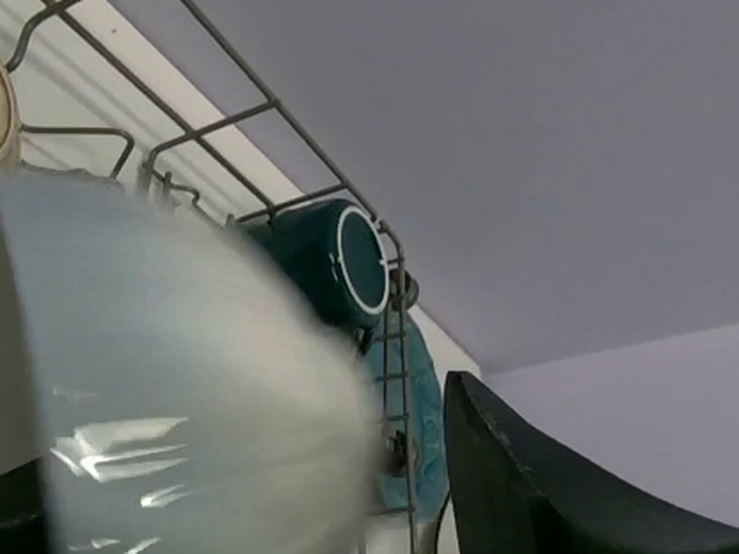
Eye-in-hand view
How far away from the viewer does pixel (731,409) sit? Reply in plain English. Estimated at 82.2cm.
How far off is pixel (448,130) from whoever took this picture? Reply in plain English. I'd say 54.0cm.
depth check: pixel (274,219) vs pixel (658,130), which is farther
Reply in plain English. It would be pixel (658,130).
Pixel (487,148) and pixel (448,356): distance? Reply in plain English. About 34.3cm.
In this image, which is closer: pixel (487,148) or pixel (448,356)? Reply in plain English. Pixel (487,148) is nearer the lens.
